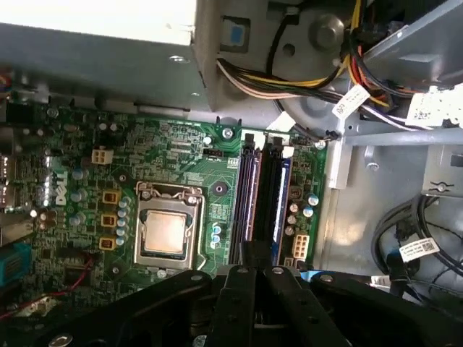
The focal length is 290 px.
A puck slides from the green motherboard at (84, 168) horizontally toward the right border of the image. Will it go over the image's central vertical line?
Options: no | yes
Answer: yes
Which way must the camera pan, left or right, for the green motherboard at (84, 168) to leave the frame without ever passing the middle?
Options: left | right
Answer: right
